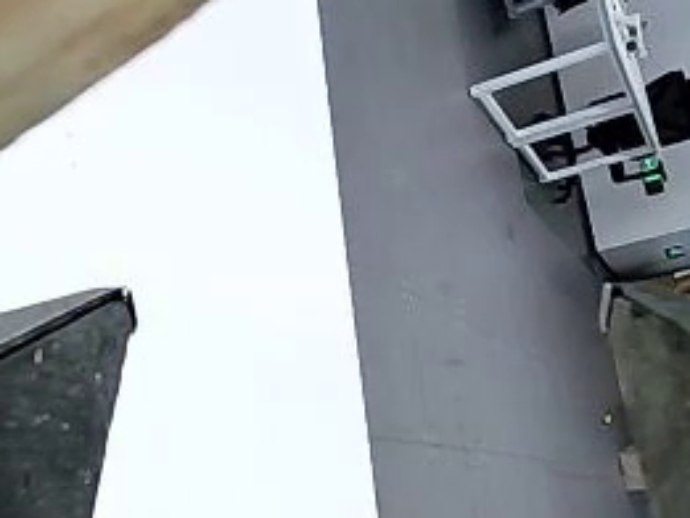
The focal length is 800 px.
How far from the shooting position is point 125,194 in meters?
0.29

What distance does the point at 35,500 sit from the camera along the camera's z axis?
0.255ft

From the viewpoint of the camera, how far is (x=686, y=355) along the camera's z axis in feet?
0.25

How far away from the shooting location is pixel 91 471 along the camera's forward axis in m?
0.09

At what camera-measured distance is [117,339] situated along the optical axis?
3.88 inches

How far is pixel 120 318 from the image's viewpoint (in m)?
0.10

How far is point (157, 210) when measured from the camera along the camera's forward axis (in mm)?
302

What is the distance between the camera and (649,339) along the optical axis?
8.5 centimetres

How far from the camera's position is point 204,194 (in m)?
0.33
